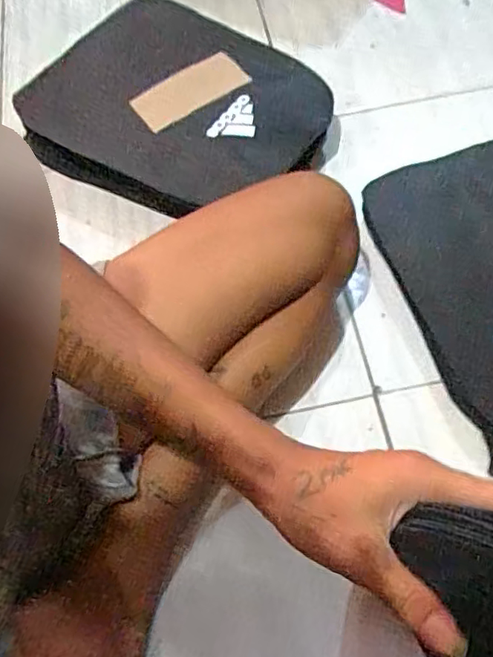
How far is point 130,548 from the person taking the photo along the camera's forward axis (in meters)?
0.518

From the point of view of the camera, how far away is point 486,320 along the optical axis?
2.042 feet

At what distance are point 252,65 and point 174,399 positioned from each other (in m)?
0.564

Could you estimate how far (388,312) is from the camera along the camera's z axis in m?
0.660

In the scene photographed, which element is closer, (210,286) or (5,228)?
(5,228)

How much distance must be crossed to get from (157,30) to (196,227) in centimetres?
39.4

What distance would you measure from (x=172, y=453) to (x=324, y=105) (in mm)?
477

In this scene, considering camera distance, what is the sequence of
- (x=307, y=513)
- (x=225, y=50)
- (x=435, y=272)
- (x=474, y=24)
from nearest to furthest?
(x=307, y=513)
(x=435, y=272)
(x=225, y=50)
(x=474, y=24)

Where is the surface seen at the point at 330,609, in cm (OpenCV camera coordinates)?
(7.9, 26.6, 55.7)

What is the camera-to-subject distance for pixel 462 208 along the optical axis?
667 millimetres

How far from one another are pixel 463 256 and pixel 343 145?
275mm

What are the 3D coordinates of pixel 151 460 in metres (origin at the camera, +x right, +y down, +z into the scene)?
(-0.084, 0.118, 0.534)

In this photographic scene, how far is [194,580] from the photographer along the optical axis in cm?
57.5

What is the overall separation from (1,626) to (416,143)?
0.741m

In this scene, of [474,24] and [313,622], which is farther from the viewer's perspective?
[474,24]

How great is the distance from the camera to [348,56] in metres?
0.876

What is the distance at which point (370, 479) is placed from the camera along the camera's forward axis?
12.22 inches

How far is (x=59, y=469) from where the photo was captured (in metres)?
0.486

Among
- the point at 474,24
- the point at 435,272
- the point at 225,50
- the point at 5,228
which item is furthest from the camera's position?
the point at 474,24

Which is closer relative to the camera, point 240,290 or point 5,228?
point 5,228

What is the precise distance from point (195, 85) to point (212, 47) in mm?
65

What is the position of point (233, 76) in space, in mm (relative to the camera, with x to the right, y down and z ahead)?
(-16, -323, 762)

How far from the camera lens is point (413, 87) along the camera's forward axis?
2.691 feet
